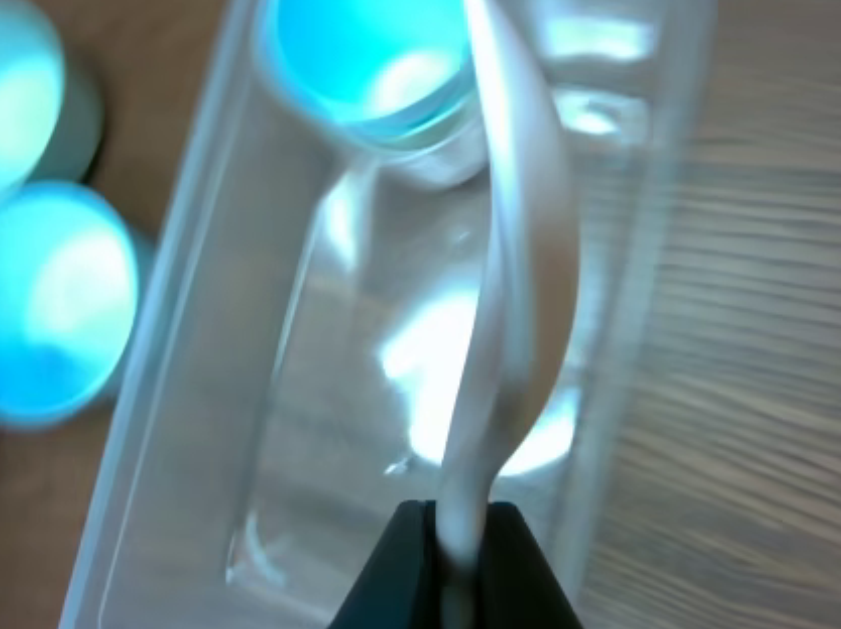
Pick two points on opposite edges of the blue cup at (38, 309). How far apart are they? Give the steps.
Actual size ≈ 12.8 cm
Edges: (6, 423), (74, 185)
Size in pixels = √((74 - 6)² + (423 - 185)²) = 248 px
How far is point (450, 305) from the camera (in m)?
0.336
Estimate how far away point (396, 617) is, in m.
0.062
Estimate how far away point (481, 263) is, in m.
0.336
